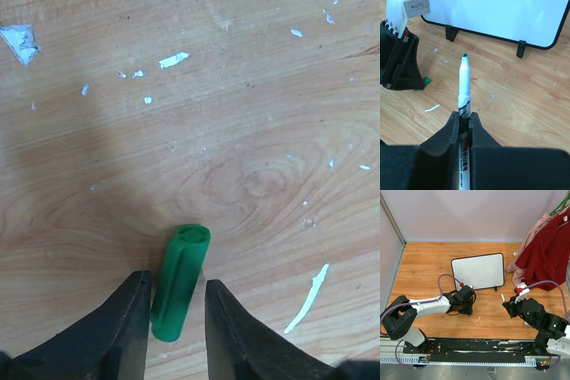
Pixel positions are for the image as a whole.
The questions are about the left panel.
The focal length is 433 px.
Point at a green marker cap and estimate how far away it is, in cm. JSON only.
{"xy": [180, 280], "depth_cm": 14.5}
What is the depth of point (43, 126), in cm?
12.1
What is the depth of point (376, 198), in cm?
16.0
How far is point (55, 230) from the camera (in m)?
0.135
